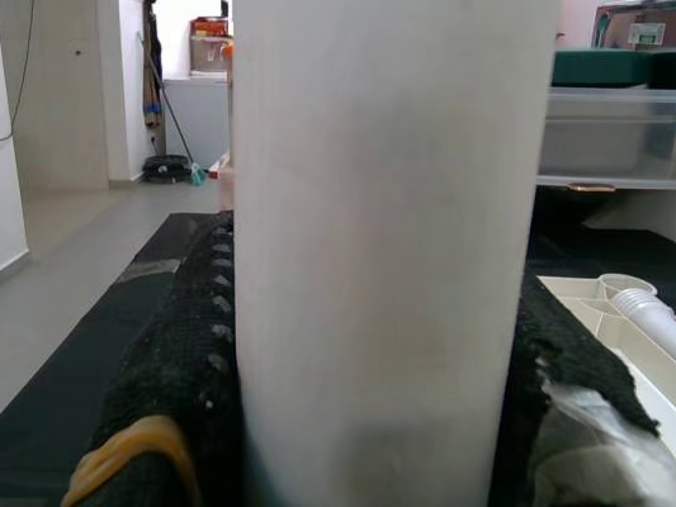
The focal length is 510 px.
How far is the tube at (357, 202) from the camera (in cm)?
6.0
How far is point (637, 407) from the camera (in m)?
0.06
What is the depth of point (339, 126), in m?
0.06
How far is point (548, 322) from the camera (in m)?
0.06
